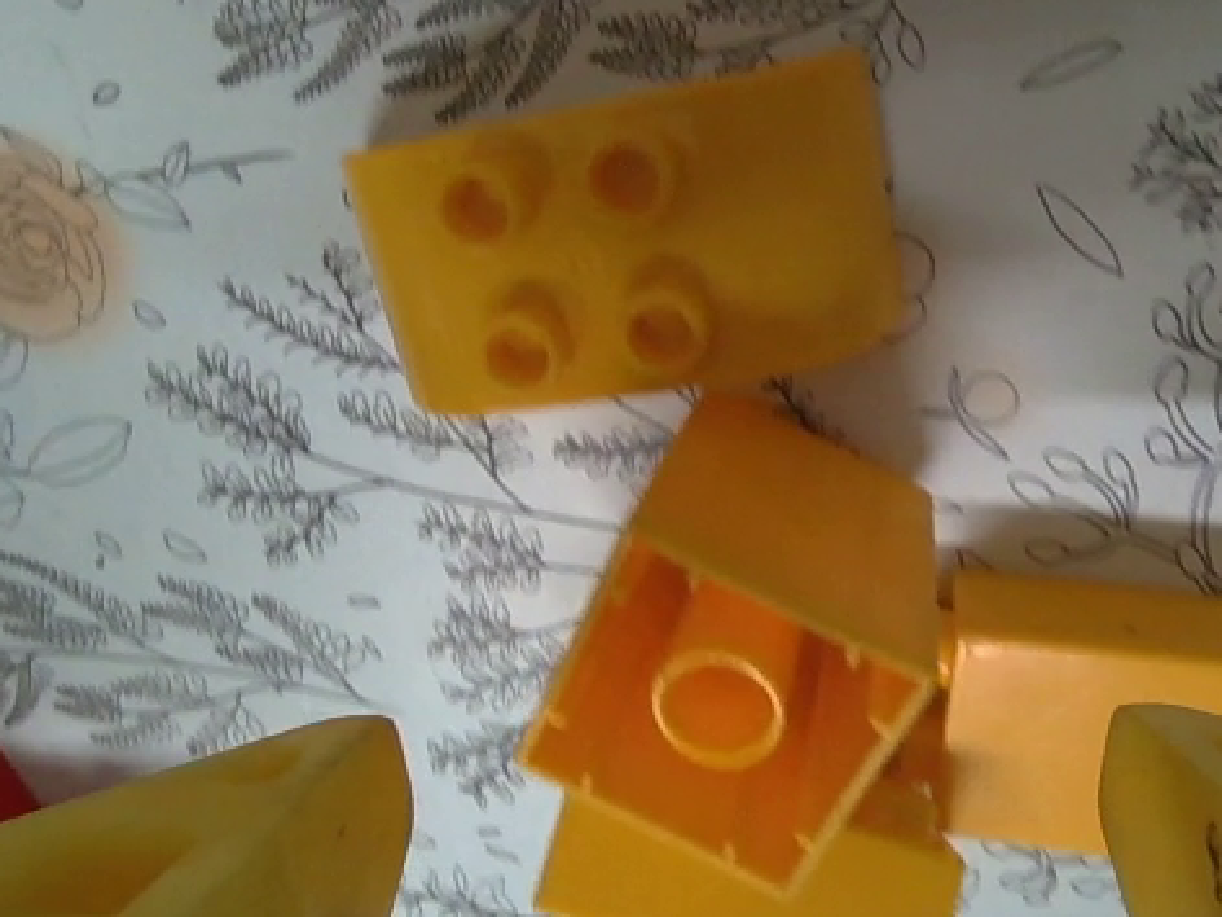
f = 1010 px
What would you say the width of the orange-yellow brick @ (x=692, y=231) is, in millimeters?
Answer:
30
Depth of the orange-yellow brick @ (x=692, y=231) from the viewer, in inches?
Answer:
4.1
